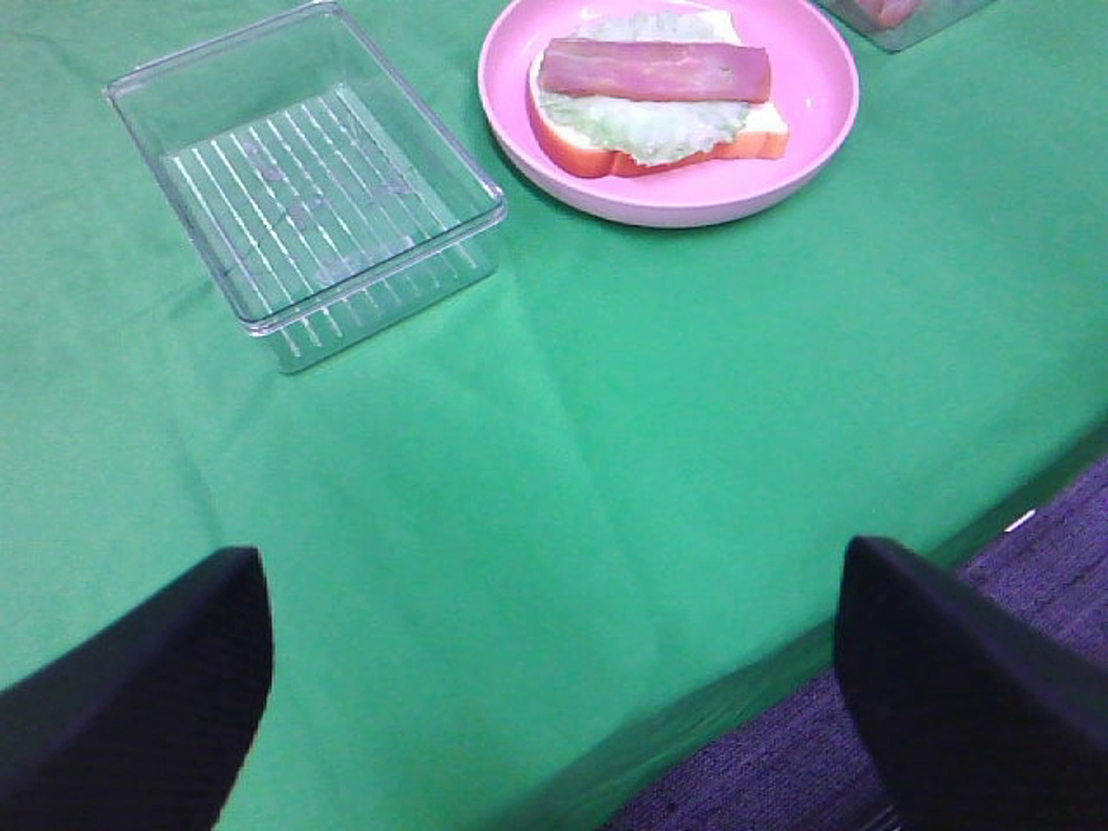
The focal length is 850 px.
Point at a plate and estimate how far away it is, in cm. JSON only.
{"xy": [714, 191], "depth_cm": 46.6}
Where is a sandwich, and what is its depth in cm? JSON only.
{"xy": [644, 94], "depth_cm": 46.9}
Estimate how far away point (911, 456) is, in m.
0.389
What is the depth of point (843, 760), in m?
1.033
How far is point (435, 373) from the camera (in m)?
0.411
